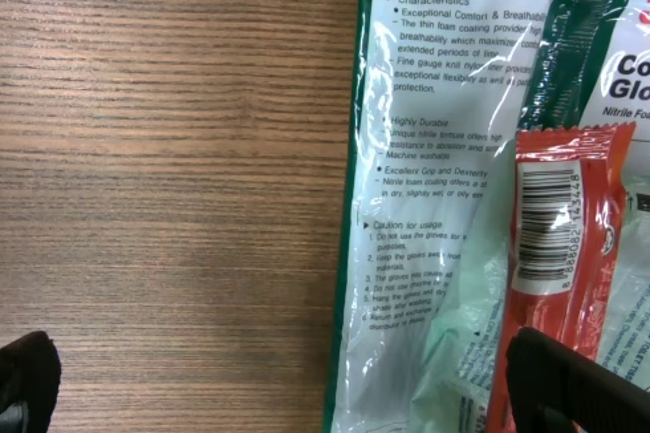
1. Need to move the gripper away from the red pack — which way sideways should it go?
left
2. With the package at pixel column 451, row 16 as reference, answer right or left: where is the red pack in the image?
right
3. If you start at the red pack and move toward the package in the picture, do you go down or up?
up
4. Say the robot moves its gripper 6 inches forward in the direction it's pointing. Would the fingertips end up past where they'd be level with the package?
yes
